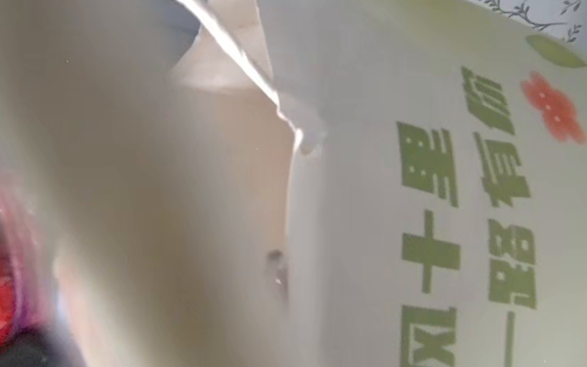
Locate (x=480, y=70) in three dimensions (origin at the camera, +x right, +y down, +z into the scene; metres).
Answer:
(0.058, -0.033, 0.146)

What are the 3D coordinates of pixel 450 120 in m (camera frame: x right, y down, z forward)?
(0.043, -0.016, 0.129)

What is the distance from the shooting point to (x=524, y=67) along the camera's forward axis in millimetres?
160

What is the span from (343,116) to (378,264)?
0.03 m

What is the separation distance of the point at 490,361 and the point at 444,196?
3.8cm

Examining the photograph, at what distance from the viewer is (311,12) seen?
122mm

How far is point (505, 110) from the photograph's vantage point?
143 millimetres

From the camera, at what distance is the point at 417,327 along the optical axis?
0.10 meters

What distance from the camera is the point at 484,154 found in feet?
0.43

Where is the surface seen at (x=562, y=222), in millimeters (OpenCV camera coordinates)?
(78, 10, 137)

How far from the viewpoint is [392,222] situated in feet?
0.36

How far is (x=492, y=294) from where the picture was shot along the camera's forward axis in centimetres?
11.8

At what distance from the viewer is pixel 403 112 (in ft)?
0.40

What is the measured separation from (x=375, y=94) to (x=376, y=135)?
0.038ft

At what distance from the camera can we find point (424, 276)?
0.11m
